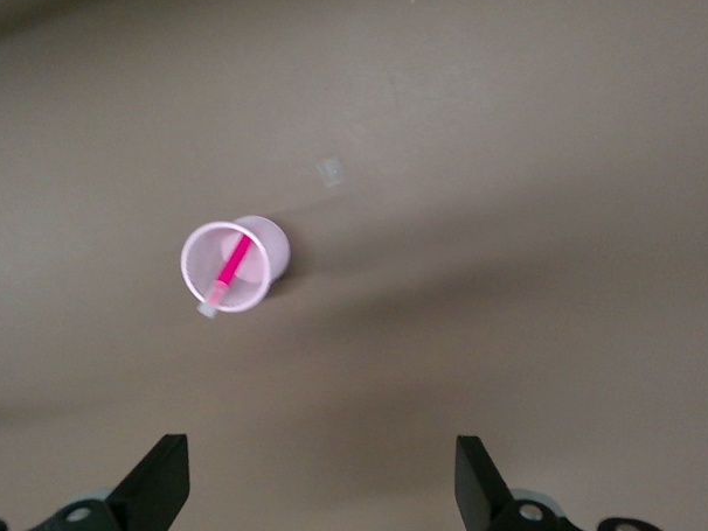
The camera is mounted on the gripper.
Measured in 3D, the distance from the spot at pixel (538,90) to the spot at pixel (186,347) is 50.4 centimeters.
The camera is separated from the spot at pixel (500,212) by 50.0 centimeters.
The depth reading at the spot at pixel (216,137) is 50.5 centimeters.
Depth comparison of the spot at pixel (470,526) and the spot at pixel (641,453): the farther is the spot at pixel (641,453).
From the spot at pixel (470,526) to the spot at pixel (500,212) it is 41.4 centimeters.
